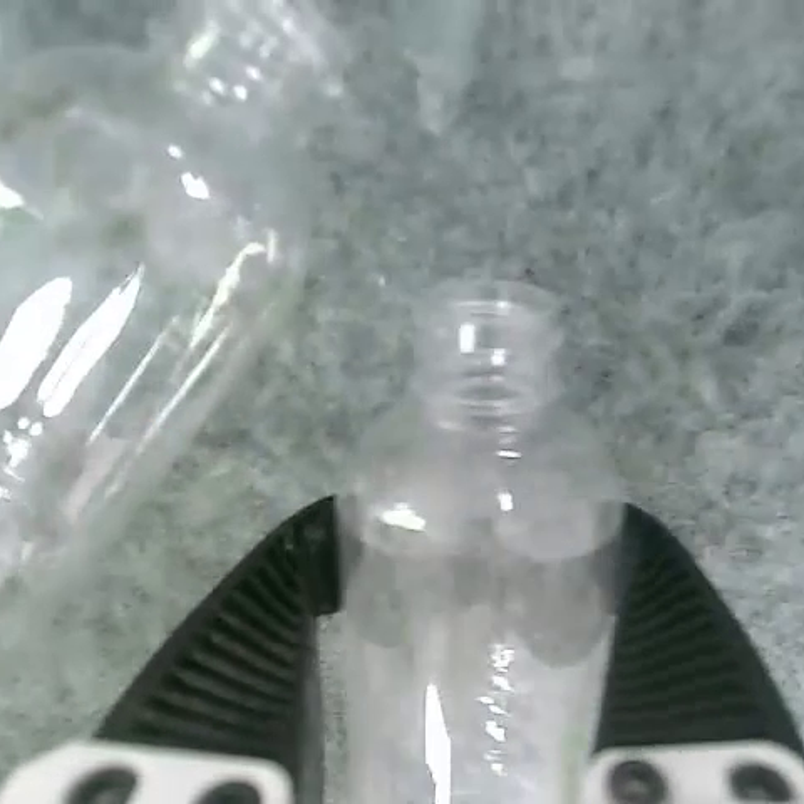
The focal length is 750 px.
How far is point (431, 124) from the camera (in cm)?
10.8
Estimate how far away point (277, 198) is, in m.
0.111
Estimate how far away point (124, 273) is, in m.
0.116
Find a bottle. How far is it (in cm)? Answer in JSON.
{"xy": [483, 501], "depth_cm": 11.6}
